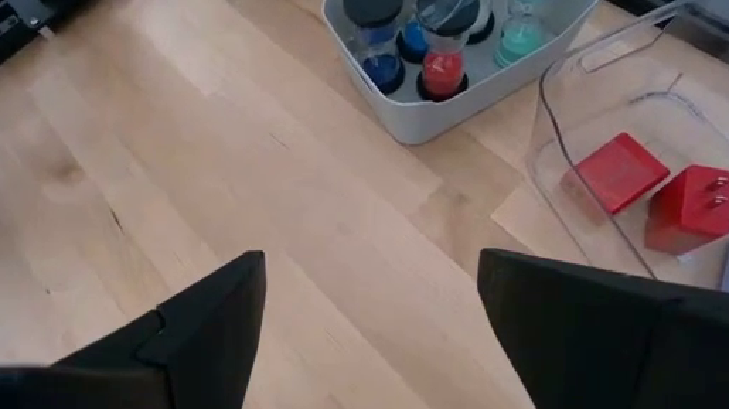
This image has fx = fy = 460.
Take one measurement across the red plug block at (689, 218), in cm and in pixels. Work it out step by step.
True size ~ 6.0 cm
Edge pixels: (687, 250), (693, 166)
Size in pixels = sqrt((693 - 687)**2 + (250 - 166)**2) = 84 px
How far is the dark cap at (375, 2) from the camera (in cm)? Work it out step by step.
True size ~ 4.6 cm
Edge pixels: (343, 2), (402, 2)
Size in pixels = 402 - 343 = 59 px
Depth = focal length * true size / size in pixels = 460 * 4.6 / 59 = 35.9 cm
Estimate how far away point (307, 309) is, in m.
0.377
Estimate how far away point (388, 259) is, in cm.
38.0
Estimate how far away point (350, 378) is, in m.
0.351
